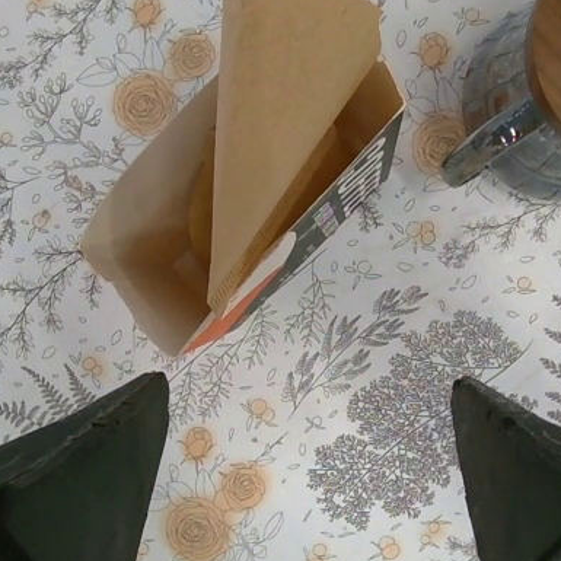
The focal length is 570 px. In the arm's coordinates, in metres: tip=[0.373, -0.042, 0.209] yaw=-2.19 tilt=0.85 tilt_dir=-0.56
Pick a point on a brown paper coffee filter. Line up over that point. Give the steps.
Brown paper coffee filter: pixel (300, 47)
Spot straight below the gripper: (330, 342)
Error right in the image ≈ -0.002 m
Error up in the image ≈ 0.088 m
Image right, in the arm's axes = (cos(yaw), sin(yaw)) = (cos(-2.19), sin(-2.19)) = (-0.580, -0.814)
Image up, in the arm's axes = (-sin(yaw), cos(yaw)) = (0.814, -0.580)
Move = error right × image right + error up × image up = -0.002 × (-0.580, -0.814) + 0.088 × (0.814, -0.580) = (0.073, -0.049) m
Target = tip + move = (0.373, -0.042) + (0.073, -0.049) = (0.446, -0.091) m
Length of the move = √(0.073² + (-0.049)²) = 0.088 m
Lined up before moving (within 0.02 m)? 0.088 ≥ 0.02, so no
